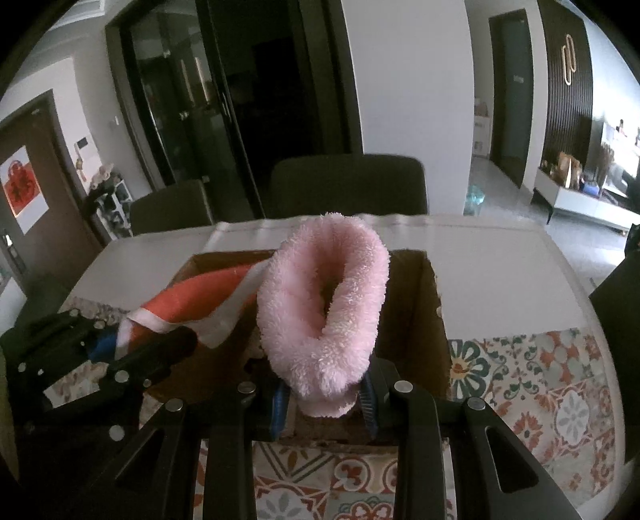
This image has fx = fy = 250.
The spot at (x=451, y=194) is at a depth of 1.24 metres.
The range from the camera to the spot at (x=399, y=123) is 1.01 metres.
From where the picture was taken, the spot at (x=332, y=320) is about 0.08 metres away.
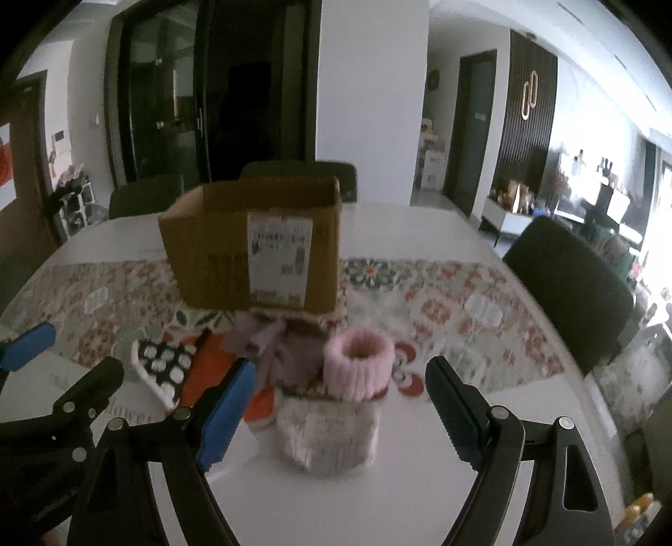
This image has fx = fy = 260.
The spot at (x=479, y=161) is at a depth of 2.38 metres.
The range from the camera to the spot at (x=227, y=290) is 0.33 metres.
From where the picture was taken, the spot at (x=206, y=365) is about 0.27 metres away.
